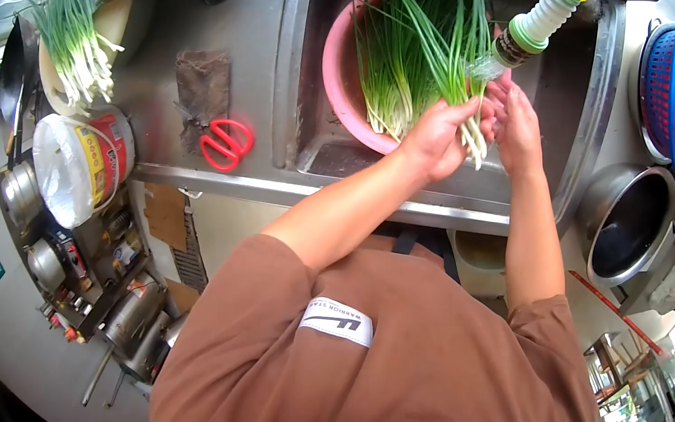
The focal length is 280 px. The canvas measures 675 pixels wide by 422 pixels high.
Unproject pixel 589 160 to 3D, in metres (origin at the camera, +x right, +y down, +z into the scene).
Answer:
(0.479, -0.095, 0.367)

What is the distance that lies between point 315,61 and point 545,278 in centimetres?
54.2

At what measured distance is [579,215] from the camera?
42.2 cm

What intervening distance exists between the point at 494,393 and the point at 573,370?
0.318 ft

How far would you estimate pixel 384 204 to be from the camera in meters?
0.339

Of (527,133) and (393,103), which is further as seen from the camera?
(393,103)

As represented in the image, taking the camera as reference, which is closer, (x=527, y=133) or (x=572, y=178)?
(x=527, y=133)

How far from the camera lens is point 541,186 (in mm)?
306

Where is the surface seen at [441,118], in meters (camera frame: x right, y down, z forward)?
(0.121, -0.110, 0.302)

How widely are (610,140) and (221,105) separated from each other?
759mm

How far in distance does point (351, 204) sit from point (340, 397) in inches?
8.19

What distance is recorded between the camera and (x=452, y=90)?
309 millimetres

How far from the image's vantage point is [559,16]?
13.2 cm

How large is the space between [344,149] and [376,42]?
24.2 cm

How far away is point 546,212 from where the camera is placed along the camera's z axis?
307 millimetres

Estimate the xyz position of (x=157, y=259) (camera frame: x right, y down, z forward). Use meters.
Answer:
(-1.430, 0.385, 1.854)

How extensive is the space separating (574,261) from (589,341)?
2485mm

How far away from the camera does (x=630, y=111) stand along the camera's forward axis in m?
0.303

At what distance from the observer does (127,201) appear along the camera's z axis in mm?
1516

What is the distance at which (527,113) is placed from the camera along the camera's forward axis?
0.309 m
